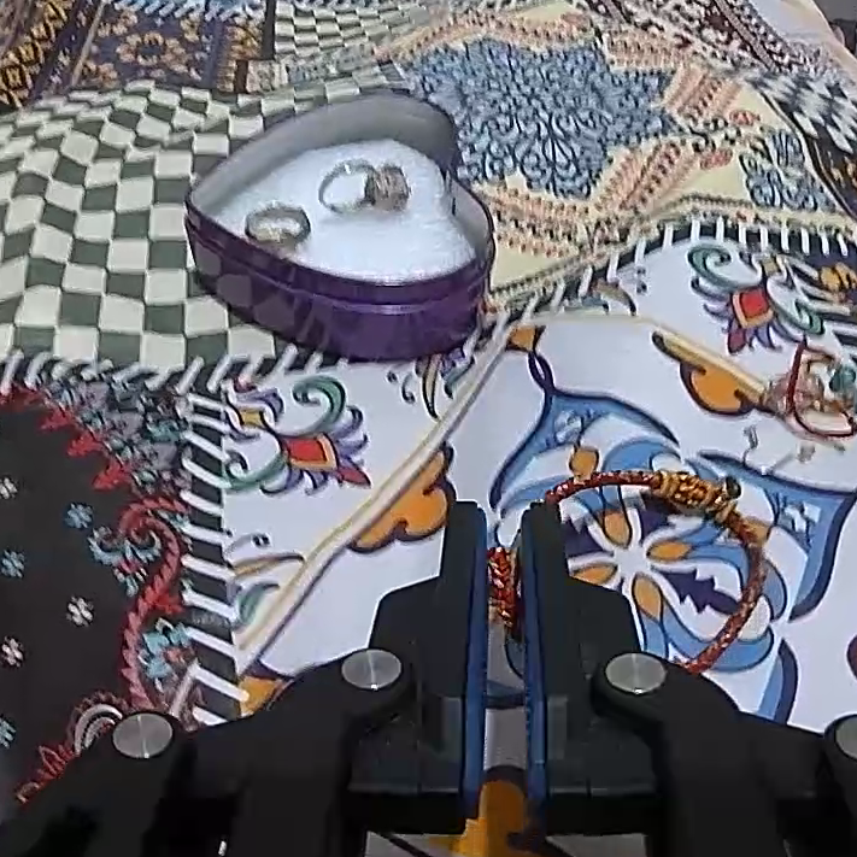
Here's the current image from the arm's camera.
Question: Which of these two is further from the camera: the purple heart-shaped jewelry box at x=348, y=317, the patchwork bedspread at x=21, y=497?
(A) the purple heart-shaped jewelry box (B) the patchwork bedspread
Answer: (A)

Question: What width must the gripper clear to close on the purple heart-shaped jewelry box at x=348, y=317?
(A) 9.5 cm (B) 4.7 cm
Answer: (A)

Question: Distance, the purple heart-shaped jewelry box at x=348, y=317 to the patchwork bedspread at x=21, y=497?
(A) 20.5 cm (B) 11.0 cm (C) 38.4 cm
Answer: (B)

